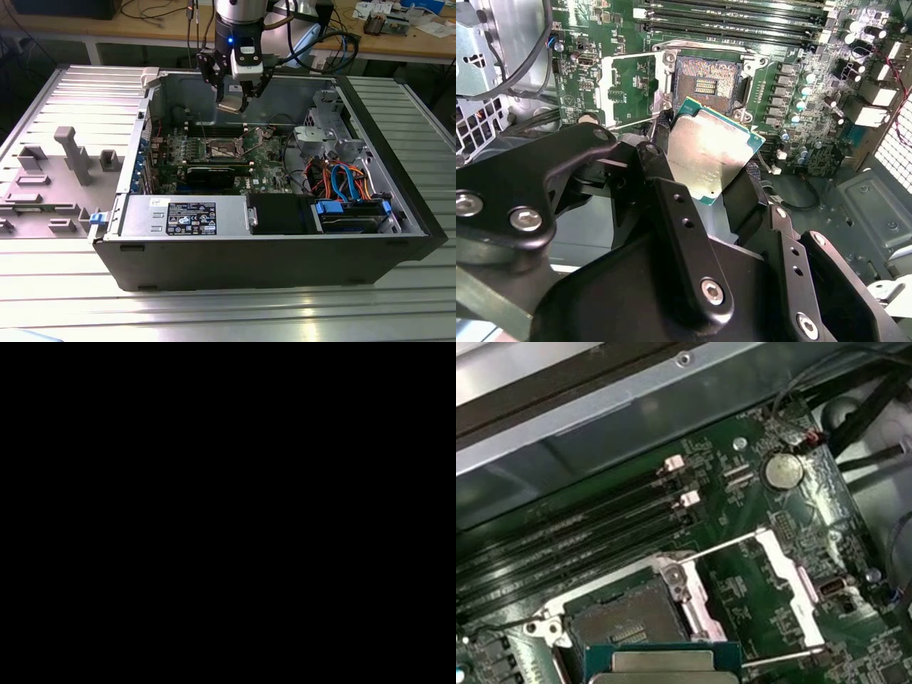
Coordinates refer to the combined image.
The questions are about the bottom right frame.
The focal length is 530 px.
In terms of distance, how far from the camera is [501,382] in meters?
0.312

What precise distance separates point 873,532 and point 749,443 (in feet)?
0.288

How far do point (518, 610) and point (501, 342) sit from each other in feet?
0.535

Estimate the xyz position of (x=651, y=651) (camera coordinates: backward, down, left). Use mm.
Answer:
(-150, 38, 9)

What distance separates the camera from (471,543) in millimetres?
286

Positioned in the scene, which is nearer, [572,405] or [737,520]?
[572,405]

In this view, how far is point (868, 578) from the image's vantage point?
302mm

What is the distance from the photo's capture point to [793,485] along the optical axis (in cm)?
29.8

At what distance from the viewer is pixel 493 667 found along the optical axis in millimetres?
280

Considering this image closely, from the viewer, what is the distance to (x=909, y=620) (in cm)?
29.3

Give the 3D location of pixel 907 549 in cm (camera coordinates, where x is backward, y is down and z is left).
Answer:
(-31.8, 2.1, -12.6)

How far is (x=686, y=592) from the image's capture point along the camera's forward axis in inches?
11.35

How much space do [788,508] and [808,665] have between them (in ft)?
0.278

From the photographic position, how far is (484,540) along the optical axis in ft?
0.941

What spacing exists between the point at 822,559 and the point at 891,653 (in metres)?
0.061

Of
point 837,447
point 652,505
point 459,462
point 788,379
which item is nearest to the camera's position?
point 459,462

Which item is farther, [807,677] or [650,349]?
[807,677]

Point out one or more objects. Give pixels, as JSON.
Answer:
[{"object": "cpu cover", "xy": [793, 591]}]
